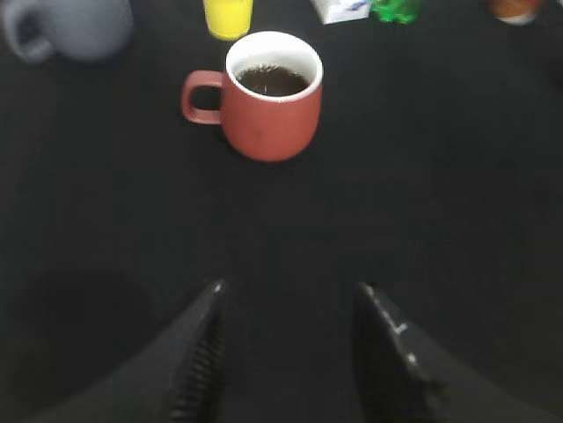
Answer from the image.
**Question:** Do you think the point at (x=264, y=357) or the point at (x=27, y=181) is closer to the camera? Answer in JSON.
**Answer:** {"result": "point at (x=264, y=357)"}

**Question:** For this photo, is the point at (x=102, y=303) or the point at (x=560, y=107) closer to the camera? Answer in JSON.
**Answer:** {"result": "point at (x=102, y=303)"}

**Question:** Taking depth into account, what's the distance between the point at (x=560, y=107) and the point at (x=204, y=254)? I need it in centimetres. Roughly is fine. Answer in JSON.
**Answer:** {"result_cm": 41}

